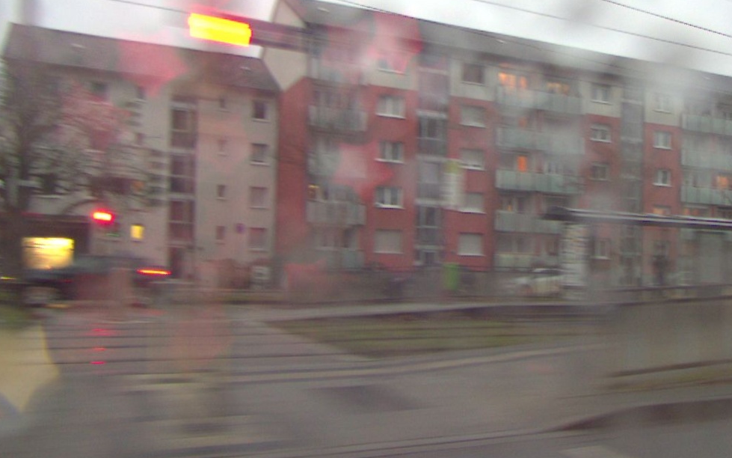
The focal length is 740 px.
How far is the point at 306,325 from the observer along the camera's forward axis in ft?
45.7

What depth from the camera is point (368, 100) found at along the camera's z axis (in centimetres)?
4419

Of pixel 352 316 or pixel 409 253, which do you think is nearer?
pixel 352 316

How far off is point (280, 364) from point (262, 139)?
39828 mm

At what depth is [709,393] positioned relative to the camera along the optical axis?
6.97 meters

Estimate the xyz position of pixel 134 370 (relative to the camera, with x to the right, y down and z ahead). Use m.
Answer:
(-2.47, 1.47, 8.21)

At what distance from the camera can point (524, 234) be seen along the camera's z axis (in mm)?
49008

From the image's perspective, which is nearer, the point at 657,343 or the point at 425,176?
the point at 657,343

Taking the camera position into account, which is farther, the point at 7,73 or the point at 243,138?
the point at 243,138

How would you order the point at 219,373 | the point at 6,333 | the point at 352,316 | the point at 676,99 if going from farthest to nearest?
1. the point at 676,99
2. the point at 352,316
3. the point at 6,333
4. the point at 219,373

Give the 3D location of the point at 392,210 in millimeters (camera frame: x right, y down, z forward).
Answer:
(1667, -1066, 44666)

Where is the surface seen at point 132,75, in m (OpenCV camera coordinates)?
(-13.45, -8.54, 44.87)

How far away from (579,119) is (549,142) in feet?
10.2

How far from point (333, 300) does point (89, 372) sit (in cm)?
1120

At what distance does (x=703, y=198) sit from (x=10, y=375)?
54819 mm

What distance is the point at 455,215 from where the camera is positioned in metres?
46.2

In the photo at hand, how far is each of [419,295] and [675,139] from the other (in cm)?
4022

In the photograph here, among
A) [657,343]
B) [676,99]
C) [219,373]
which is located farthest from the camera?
[676,99]

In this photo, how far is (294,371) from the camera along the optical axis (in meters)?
8.45

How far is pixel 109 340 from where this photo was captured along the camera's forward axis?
10.9m

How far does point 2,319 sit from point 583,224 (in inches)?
566

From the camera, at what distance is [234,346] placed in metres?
10.5

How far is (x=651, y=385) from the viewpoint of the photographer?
711 centimetres
